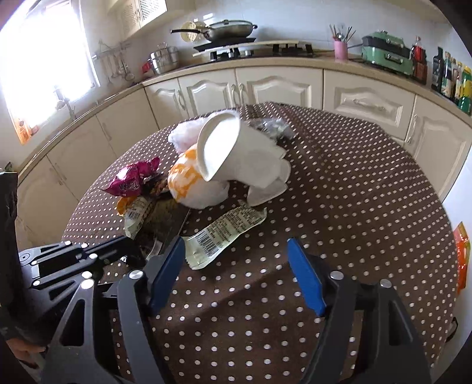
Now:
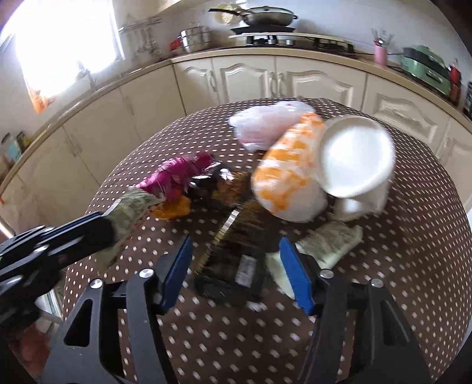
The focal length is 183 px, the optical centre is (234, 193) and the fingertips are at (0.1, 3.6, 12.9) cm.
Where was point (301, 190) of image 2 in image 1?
[198, 182]
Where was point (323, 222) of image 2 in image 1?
[232, 208]
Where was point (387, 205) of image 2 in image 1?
[308, 186]
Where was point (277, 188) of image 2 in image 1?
[178, 180]
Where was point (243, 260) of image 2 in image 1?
[154, 245]
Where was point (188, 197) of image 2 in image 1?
[143, 196]
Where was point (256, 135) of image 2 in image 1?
[186, 146]
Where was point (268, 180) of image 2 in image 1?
[173, 174]
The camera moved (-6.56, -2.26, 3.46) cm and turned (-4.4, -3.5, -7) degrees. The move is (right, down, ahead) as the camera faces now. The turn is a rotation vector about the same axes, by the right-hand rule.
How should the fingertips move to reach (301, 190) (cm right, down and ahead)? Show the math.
In image 1: (198, 182)
Lens distortion: small
Corrected for the turn = (198, 182) rotated by (4.4, 3.5, 7) degrees = (212, 164)
Shift in x = 212 - 301 = -89 px
Pixels from centre = 212 - 234 = -22 px
Depth = (focal length × move right - pixels from centre × move ahead) / shift = (183 × (-6.56) - (-22) × 3.46) / (-89) = (-1200.48 - (-76.12)) / (-89) = -1124.36 / (-89) = 12.6 cm
Right of the camera ≈ 4.8 cm
Down from the camera ≈ -0.2 cm
Offset = (right, down, depth) - fingertips = (4.8, -0.2, 12.6) - (0.1, 3.6, 12.9) = (4.7, -3.8, -0.3) cm
Between the fingers? no
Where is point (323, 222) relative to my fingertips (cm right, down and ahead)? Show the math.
In image 1: (232, 208)
Lens distortion: too large to triangulate
Depth ≈ 13.9 cm
Right of the camera ≈ 7.4 cm
Down from the camera ≈ 2.4 cm
Offset = (right, down, depth) - fingertips = (7.4, 2.4, 13.9) - (0.1, 3.6, 12.9) = (7.3, -1.2, 1.0) cm
Between the fingers? no
